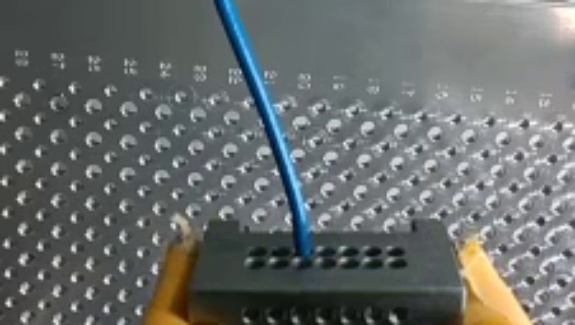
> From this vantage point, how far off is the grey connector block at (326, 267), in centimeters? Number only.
11.8
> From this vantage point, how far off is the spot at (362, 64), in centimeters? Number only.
43.4
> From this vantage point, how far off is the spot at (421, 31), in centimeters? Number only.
42.8
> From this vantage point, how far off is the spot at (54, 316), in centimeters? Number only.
48.9
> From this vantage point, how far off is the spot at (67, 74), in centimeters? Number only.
44.0
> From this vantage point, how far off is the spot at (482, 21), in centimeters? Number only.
42.5
